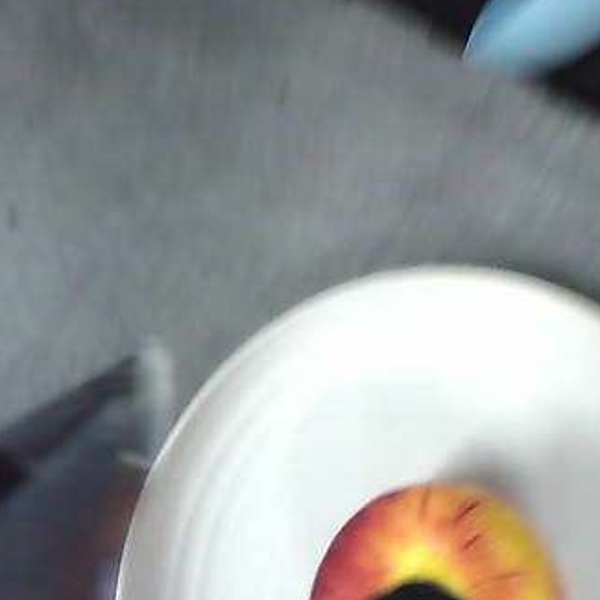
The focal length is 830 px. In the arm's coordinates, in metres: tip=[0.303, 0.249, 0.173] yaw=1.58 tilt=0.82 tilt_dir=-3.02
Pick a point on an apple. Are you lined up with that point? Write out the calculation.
Apple: at (434, 573)
Where the gripper would land, going straight down: (451, 491)
Error right in the picture ≈ -0.001 m
Error up in the picture ≈ -0.027 m
Picture right, in the arm's axes = (cos(yaw), sin(yaw)) = (cos(1.58), sin(1.58)) = (-0.009, 1.000)
Picture up, in the arm's axes = (-sin(yaw), cos(yaw)) = (-1.000, -0.009)
Move = error right · picture right + error up · picture up = -0.001 · (-0.009, 1.000) + (-0.027) · (-1.000, -0.009) = (0.027, -0.001) m
Target = tip + move = (0.303, 0.249) + (0.027, -0.001) = (0.330, 0.248) m
Distance to move = √(0.027² + (-0.001)²) = 0.027 m
Lined up (within 0.02 m)? 0.027 ≥ 0.02, so no
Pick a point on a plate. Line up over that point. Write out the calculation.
Plate: at (279, 471)
Where the gripper would land, going straight down: (451, 491)
Error right in the picture ≈ -0.059 m
Error up in the picture ≈ 0.007 m
Picture right, in the arm's axes = (cos(yaw), sin(yaw)) = (cos(1.58), sin(1.58)) = (-0.009, 1.000)
Picture up, in the arm's axes = (-sin(yaw), cos(yaw)) = (-1.000, -0.009)
Move = error right · picture right + error up · picture up = -0.059 · (-0.009, 1.000) + 0.007 · (-1.000, -0.009) = (-0.006, -0.059) m
Target = tip + move = (0.303, 0.249) + (-0.006, -0.059) = (0.297, 0.190) m
Distance to move = √((-0.006)² + (-0.059)²) = 0.059 m
Already lined up (within 0.02 m)? 0.059 ≥ 0.02, so no
